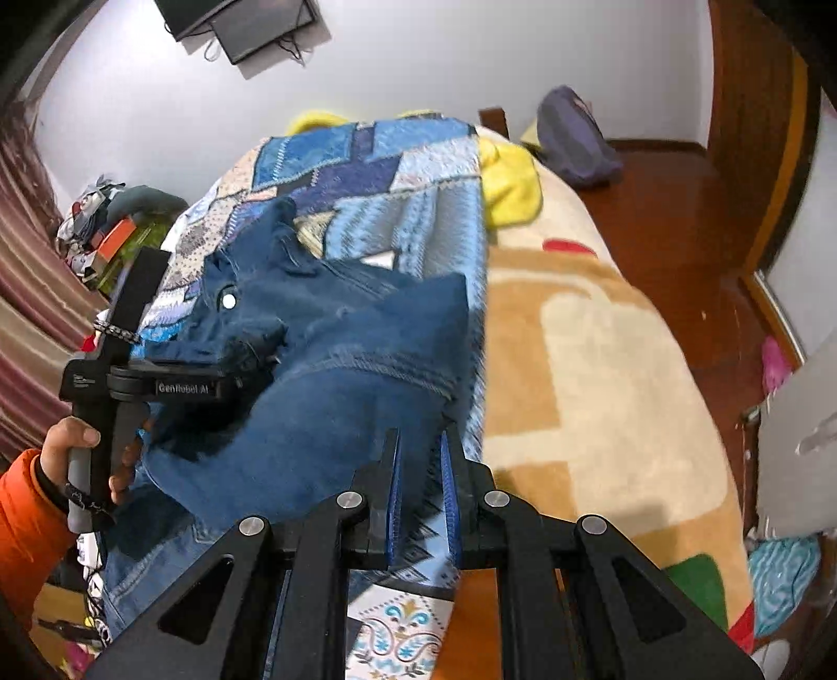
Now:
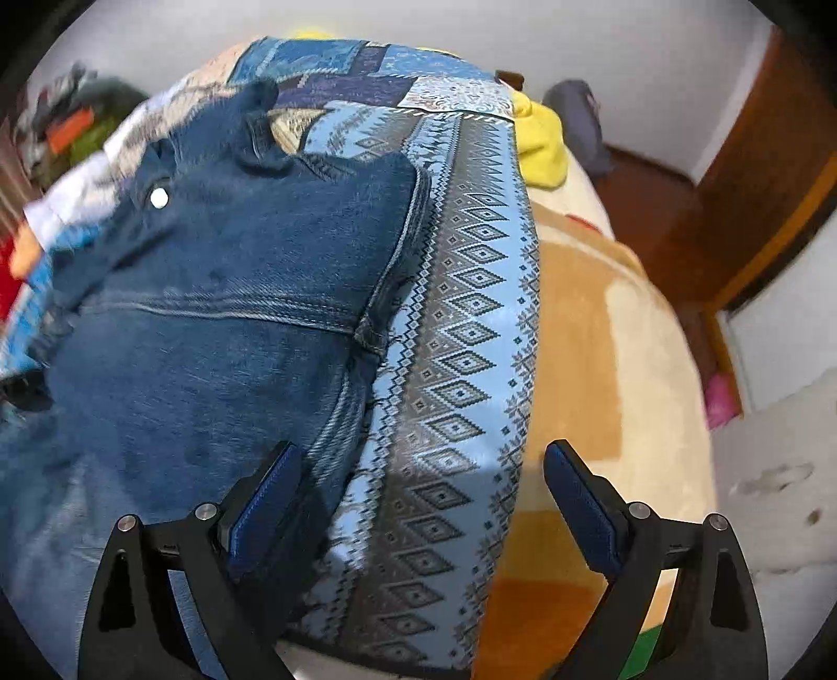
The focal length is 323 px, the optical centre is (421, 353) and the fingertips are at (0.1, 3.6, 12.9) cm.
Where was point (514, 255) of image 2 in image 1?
[470, 300]
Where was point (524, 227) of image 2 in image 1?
[477, 276]
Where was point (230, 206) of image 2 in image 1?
[285, 302]
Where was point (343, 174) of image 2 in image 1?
[357, 274]
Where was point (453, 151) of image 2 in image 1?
[429, 225]
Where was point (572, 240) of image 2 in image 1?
[520, 273]
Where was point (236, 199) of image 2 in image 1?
[288, 296]
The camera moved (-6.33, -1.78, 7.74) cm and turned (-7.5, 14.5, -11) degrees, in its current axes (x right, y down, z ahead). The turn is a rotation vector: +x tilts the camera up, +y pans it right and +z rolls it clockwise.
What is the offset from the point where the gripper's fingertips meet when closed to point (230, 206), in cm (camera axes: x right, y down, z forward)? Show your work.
Same point in image 1: (285, 302)
Lens distortion: too large to triangulate
Depth ≈ 17.0 cm
Right of the camera ≈ -12.6 cm
Down from the camera ≈ -9.8 cm
Offset = (right, down, depth) − fingertips = (-12.6, -9.8, 17.0) − (0.1, 3.6, 12.9) = (-12.7, -13.4, 4.1) cm
Would the fingertips close on that exact spot? no
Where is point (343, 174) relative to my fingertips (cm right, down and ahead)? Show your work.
Same point in image 1: (357, 274)
Lens distortion: too large to triangulate
Depth ≈ 17.9 cm
Right of the camera ≈ -4.9 cm
Down from the camera ≈ -11.4 cm
Offset = (right, down, depth) − fingertips = (-4.9, -11.4, 17.9) − (0.1, 3.6, 12.9) = (-5.0, -15.0, 5.0) cm
Would the fingertips close on that exact spot? no
